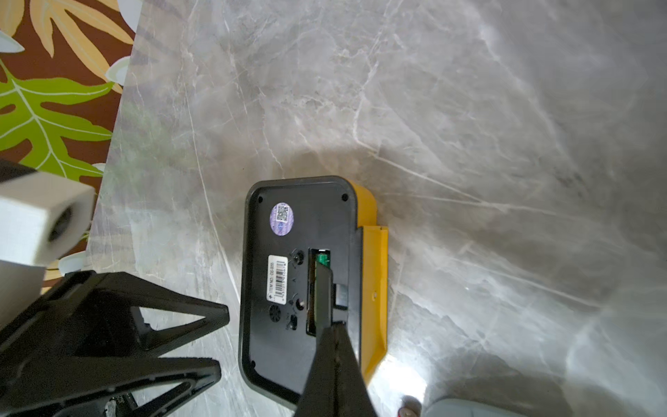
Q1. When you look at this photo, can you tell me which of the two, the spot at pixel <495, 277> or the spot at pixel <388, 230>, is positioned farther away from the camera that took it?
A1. spot at pixel <388, 230>

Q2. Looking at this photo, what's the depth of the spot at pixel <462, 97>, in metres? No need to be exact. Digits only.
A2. 0.16

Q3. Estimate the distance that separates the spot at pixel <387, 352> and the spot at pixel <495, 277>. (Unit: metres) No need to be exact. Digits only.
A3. 0.09

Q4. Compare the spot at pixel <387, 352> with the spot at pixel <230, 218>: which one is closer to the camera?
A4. spot at pixel <387, 352>

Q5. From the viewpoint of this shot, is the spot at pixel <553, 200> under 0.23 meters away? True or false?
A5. True

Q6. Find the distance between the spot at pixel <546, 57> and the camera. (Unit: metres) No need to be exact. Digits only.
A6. 0.14

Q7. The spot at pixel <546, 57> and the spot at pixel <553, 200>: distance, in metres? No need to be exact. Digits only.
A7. 0.08

